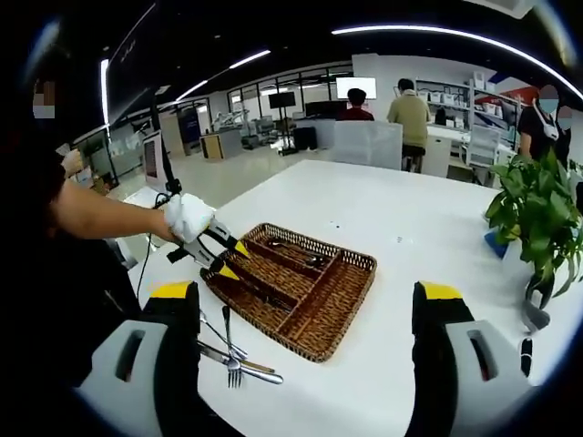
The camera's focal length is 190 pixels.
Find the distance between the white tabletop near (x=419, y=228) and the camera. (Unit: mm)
Around 531 mm.

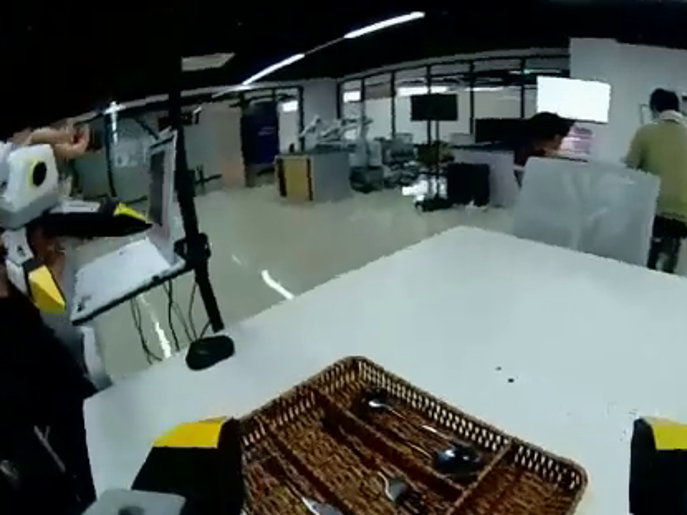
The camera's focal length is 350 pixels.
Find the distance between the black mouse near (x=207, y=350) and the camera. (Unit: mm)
Around 593 mm.

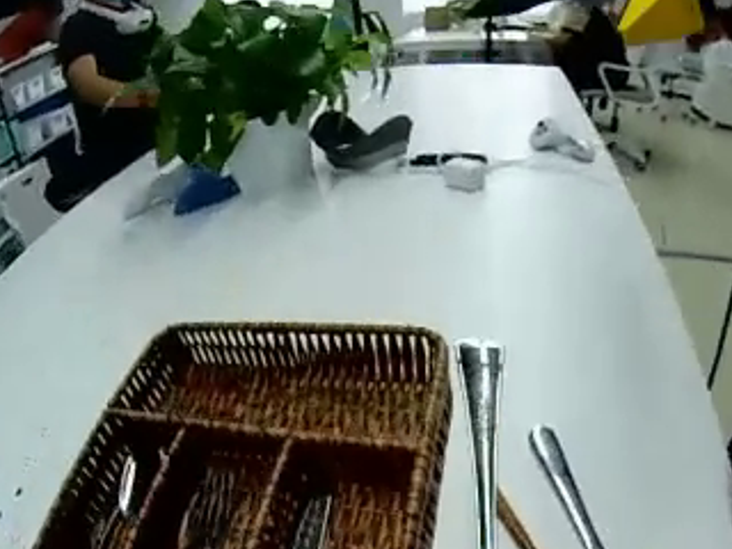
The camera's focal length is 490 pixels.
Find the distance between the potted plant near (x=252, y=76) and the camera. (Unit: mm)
Around 601 mm.

